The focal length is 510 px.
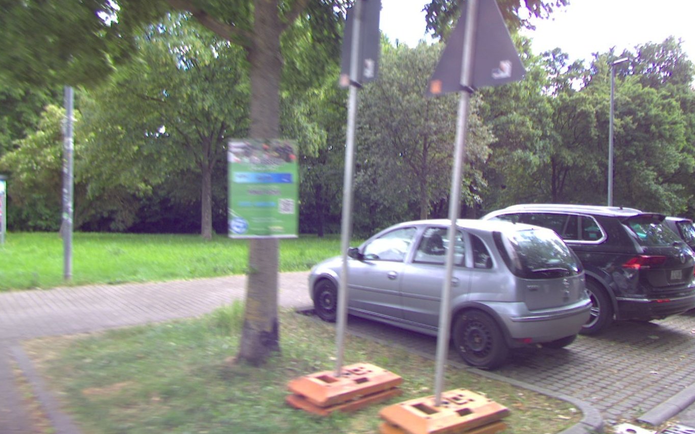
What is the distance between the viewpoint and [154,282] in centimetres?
886

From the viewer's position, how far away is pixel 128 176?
21470mm

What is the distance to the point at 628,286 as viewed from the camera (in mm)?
6310

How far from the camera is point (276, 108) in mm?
4484

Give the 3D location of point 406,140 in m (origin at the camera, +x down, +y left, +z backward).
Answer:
(-2.62, -2.09, -18.03)

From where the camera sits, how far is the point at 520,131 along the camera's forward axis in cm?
2895

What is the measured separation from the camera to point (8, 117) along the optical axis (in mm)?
36812

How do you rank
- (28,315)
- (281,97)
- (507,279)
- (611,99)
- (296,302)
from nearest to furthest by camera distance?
(281,97) → (507,279) → (28,315) → (296,302) → (611,99)

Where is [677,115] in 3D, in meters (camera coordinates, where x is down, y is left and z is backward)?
(-6.01, -20.35, -32.00)

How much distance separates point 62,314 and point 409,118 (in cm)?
1439

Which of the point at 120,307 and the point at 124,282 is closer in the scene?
the point at 120,307

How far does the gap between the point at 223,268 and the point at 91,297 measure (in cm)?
360

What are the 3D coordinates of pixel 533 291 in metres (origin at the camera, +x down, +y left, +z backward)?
(0.69, -1.79, -4.94)

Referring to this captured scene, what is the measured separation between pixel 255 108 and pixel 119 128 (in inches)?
826

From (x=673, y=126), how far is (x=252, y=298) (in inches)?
1354

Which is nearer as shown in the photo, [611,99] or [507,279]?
[507,279]

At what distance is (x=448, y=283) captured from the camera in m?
5.38

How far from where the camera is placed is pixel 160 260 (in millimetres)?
10835

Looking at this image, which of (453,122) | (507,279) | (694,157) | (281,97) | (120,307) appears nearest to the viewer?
(281,97)

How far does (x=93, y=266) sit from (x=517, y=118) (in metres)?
25.1

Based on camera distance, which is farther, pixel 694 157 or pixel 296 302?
pixel 694 157

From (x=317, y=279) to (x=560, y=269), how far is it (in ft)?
10.7

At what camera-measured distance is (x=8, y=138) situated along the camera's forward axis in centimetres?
3625
